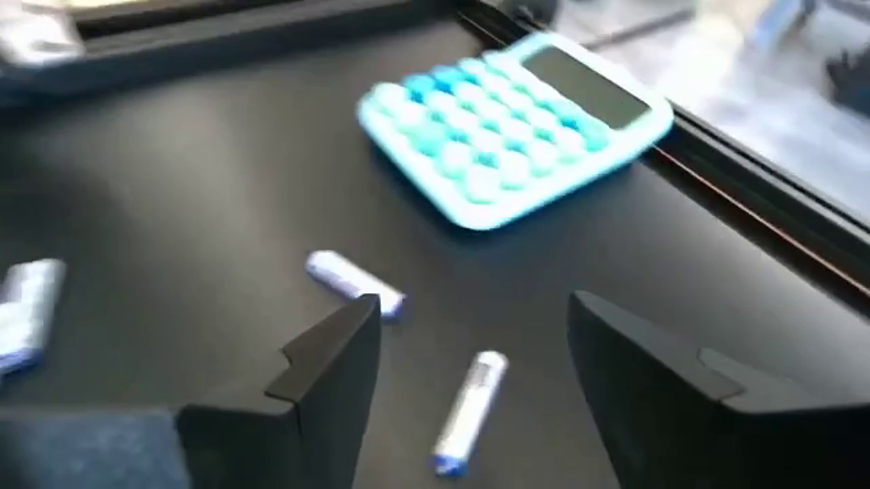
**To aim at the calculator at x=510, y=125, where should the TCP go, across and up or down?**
Right: 3.2 centimeters, up: 3.2 centimeters

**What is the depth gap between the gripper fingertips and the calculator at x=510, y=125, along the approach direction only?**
Roughly 15.7 centimeters

